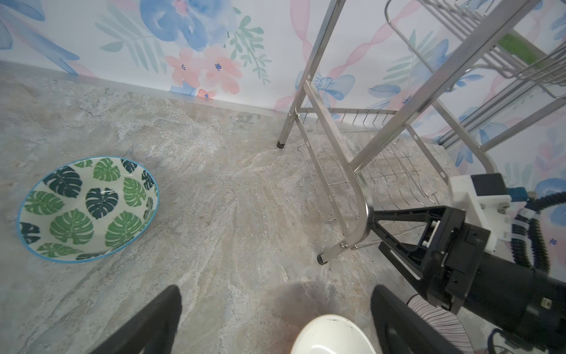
Which is more close to camera, the spot at pixel (267, 211) or the white bowl near (331, 334)?
Answer: white bowl near (331, 334)
Tell me the distance between the camera and the spot at pixel (187, 28). (Unit: centimetres)
Answer: 34.7
Give me the range from the camera to the spot at pixel (288, 140). (Unit: centimetres)
Answer: 44.3
In this picture, how far from the camera is the spot at pixel (161, 186), in centimetres?
Answer: 31.1
What's the distance to the spot at pixel (486, 245) from the camera position, in centimetres?
Answer: 19.0
Is the spot at pixel (348, 313) nearer to the point the photo was taken from than the spot at pixel (262, 337)? True or false?
Answer: false
